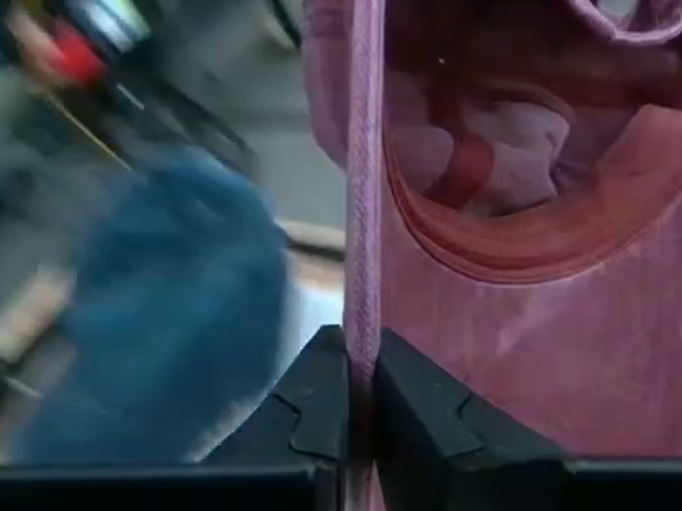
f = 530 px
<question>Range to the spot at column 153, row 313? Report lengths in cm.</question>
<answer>33.4 centimeters or so.</answer>
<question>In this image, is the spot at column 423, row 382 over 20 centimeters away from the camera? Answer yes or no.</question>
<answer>No.</answer>
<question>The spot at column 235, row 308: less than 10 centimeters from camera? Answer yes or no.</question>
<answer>No.</answer>
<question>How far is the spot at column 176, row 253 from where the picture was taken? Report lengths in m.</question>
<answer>0.362 meters.</answer>
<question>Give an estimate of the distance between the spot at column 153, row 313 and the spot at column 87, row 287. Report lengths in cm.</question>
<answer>Roughly 5.5 centimeters in a straight line.</answer>
